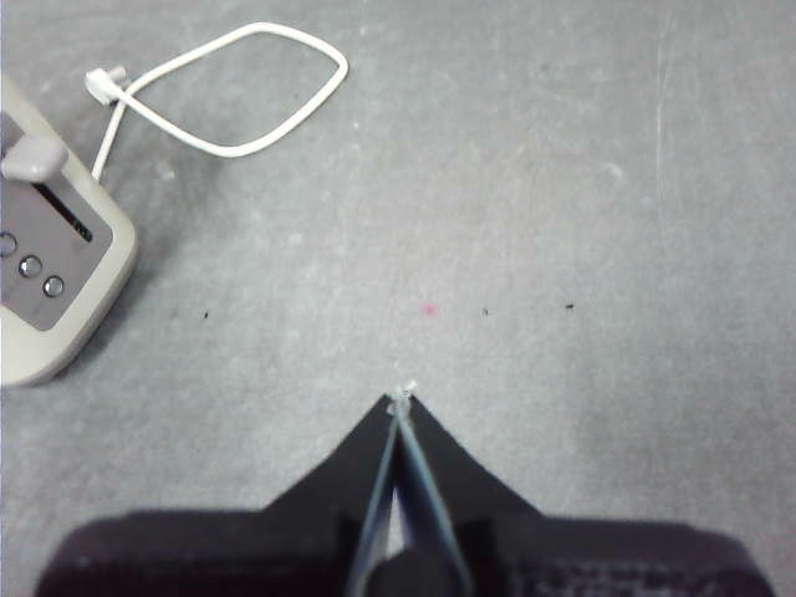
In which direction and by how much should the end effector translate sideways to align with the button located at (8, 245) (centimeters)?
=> For the fingers to line up with the button located at (8, 245), the hand should shift 22.3 cm to the left.
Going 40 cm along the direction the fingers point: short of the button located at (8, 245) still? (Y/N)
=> N
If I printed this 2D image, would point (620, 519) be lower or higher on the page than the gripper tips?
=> Point (620, 519) is lower in the 2D image.
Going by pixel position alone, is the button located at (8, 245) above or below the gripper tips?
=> The button located at (8, 245) appears above the gripper tips in the image.
